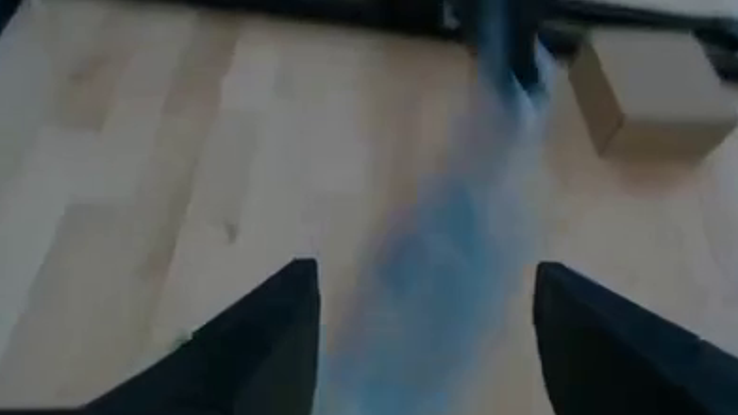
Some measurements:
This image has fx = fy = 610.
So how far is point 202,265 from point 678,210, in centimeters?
38.7 centimeters
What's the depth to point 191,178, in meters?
0.471 meters
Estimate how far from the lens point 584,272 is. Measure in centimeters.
46.8 centimeters
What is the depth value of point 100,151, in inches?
18.7 inches
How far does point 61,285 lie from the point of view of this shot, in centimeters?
41.1 centimeters
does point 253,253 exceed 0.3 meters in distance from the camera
yes
